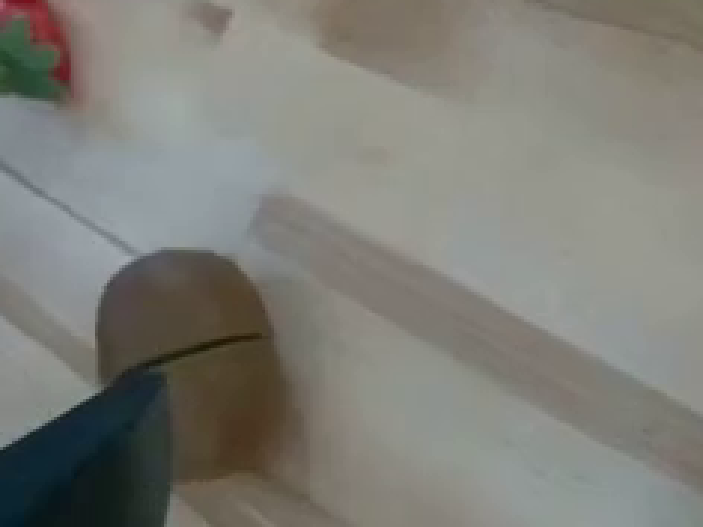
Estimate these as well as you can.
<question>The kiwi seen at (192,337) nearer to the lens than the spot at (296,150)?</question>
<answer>yes</answer>
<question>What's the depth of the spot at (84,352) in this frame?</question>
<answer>approximately 328 millimetres</answer>
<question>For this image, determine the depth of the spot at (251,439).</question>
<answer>approximately 265 millimetres</answer>
